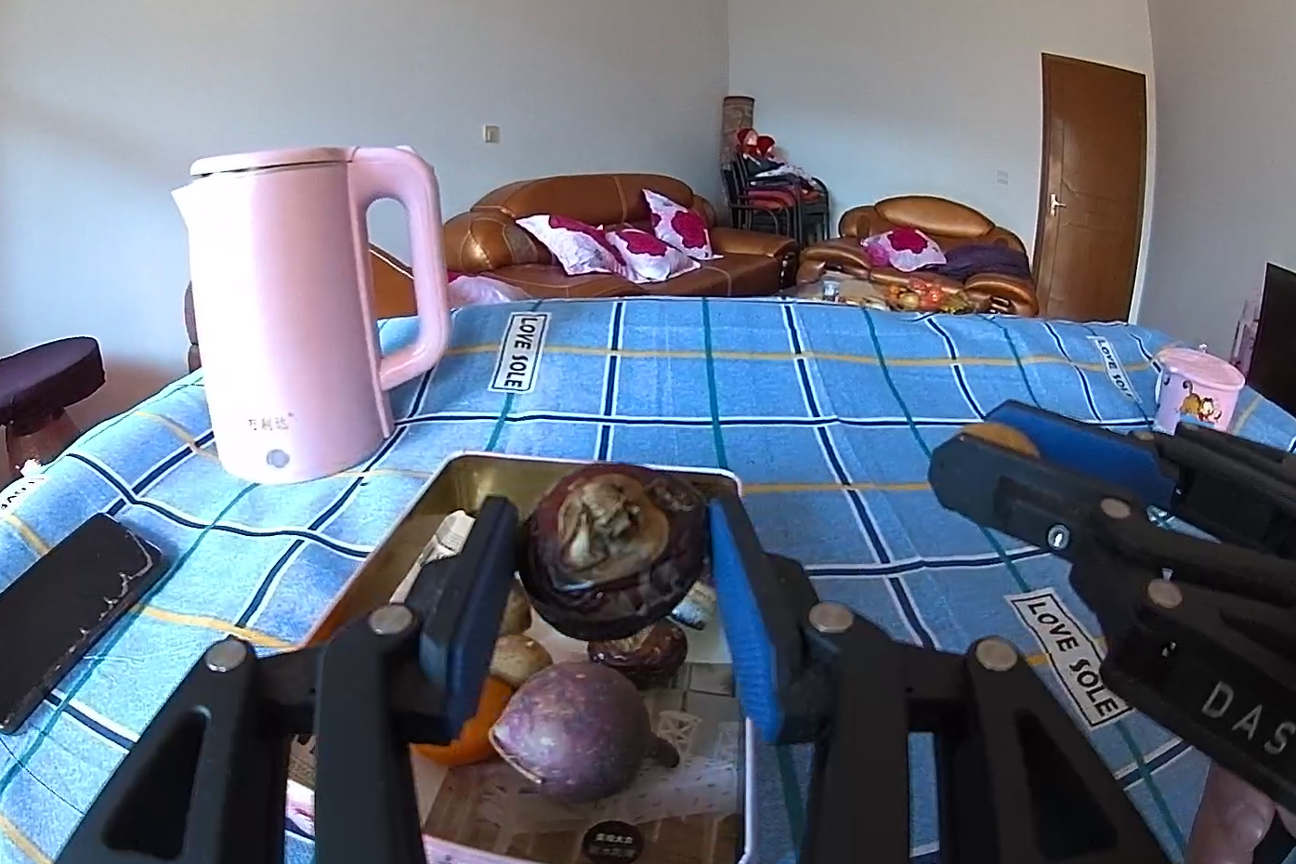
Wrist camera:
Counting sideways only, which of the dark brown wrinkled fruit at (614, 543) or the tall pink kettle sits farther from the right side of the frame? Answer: The tall pink kettle
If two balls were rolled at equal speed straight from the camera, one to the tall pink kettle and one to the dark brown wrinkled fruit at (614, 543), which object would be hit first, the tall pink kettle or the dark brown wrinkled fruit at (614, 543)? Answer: The dark brown wrinkled fruit
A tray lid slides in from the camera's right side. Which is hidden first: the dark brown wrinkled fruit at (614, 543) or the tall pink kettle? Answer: The dark brown wrinkled fruit
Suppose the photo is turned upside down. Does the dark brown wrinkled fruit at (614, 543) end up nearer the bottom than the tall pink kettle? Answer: No
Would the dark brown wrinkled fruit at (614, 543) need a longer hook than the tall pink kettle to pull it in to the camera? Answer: No
